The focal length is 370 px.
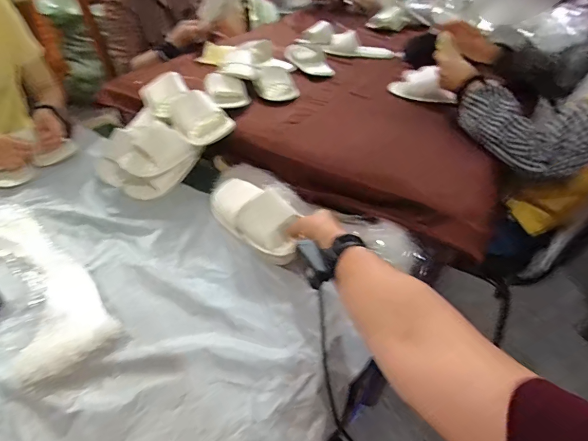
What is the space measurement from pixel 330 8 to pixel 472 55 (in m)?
0.911

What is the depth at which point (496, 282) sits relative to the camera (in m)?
1.032

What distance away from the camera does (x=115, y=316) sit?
0.538m

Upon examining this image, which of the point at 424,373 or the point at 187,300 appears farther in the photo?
the point at 187,300

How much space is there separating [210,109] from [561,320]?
139.5 centimetres

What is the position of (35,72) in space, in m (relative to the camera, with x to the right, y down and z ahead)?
(-0.712, -0.407, 0.955)

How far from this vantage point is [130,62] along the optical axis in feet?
4.143

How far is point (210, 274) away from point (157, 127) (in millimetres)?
340

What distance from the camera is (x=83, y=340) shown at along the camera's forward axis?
496 mm

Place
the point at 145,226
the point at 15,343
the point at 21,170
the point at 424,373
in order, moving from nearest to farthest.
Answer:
the point at 424,373 → the point at 15,343 → the point at 145,226 → the point at 21,170

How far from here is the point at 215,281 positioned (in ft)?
1.978

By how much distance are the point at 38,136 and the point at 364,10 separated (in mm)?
1370

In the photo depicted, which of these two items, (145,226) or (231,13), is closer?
(145,226)

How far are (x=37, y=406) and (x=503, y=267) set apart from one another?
1.090 meters

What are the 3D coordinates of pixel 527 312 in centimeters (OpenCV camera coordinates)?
(84.5, 33.9, 143.9)

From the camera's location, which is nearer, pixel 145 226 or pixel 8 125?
pixel 145 226

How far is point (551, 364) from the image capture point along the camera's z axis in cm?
145.0

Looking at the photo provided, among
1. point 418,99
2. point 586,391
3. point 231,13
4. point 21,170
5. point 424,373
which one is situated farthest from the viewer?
point 231,13

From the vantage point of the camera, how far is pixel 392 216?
2.238 feet

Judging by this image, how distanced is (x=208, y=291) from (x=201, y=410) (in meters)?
0.180

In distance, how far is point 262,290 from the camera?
0.597m

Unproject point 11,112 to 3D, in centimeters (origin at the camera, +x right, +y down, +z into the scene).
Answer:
(-81.3, -31.1, 99.4)

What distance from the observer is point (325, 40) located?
119.7 cm
